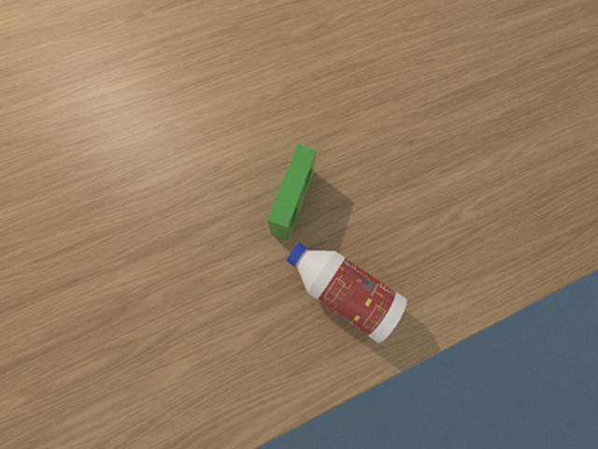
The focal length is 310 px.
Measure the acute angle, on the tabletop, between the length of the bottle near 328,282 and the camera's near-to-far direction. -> ~56 deg
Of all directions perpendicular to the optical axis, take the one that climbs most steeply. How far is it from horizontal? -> ~18 deg
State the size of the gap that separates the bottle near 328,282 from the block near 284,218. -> ~0.8 in
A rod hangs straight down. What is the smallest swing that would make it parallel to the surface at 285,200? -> ~90 deg
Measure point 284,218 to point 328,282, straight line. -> ~3.7 in
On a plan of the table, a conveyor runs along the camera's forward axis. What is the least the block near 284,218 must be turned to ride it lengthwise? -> ~18 deg
